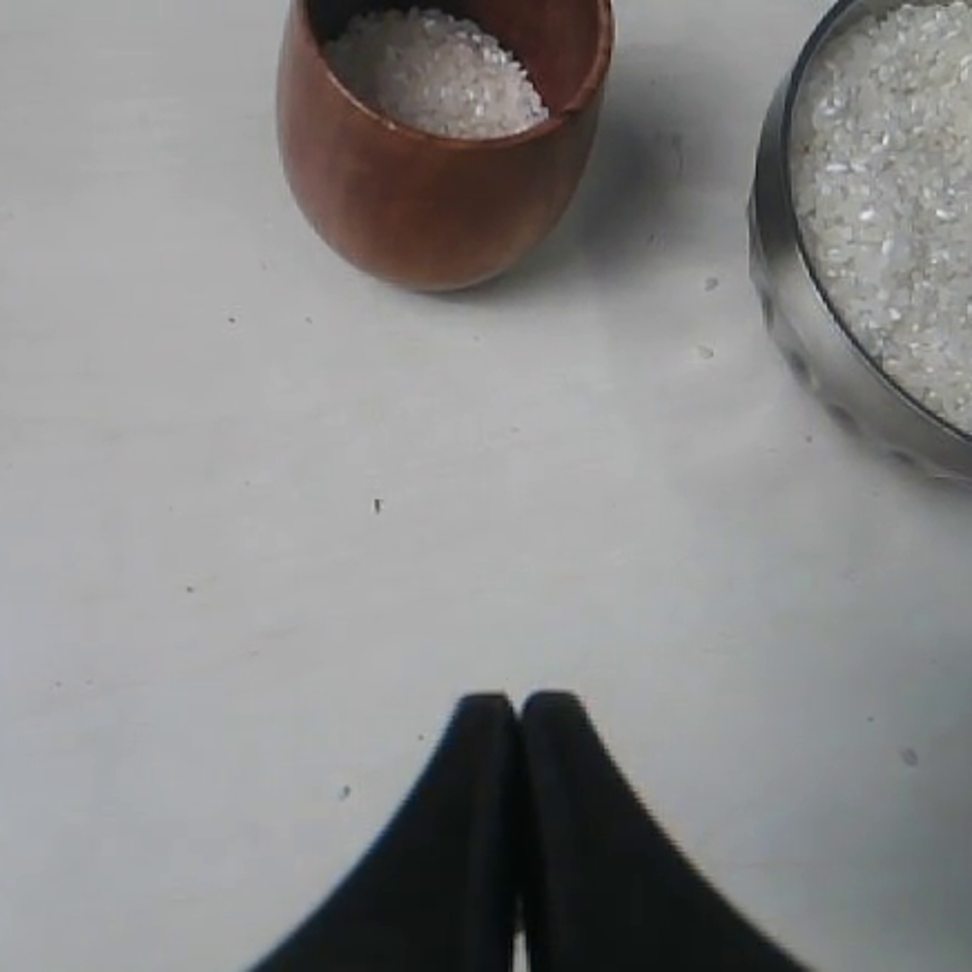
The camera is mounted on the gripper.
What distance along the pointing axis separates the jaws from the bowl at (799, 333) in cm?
15.5
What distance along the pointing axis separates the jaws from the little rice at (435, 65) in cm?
19.5
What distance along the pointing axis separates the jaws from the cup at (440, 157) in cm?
13.3
